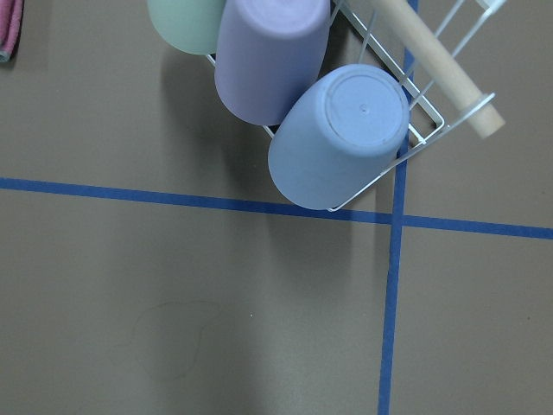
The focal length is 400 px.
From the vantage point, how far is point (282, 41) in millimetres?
225

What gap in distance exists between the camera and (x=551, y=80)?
0.390m

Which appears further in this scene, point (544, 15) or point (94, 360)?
point (544, 15)

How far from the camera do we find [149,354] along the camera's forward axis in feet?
1.217

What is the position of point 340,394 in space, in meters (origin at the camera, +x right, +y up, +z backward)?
(0.059, -0.176, -0.372)

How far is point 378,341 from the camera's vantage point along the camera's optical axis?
0.375m

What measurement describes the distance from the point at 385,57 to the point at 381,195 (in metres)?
0.134

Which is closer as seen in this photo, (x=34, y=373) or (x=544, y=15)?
(x=34, y=373)

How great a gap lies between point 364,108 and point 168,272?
247mm

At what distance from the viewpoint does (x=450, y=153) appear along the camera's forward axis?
1.264 ft

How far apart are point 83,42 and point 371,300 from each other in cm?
37.2

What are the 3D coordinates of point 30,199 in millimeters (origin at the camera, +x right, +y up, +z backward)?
(-233, 6, -377)

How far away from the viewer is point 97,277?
374 millimetres

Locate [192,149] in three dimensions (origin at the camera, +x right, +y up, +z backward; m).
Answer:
(-0.081, 0.055, -0.382)

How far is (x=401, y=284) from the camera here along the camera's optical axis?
0.378 meters

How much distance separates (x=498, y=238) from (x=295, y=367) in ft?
0.753

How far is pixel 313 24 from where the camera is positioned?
0.224 meters

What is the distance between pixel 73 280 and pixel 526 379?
0.436m

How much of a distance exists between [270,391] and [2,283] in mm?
270

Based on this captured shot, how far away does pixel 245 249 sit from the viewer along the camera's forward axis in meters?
0.377
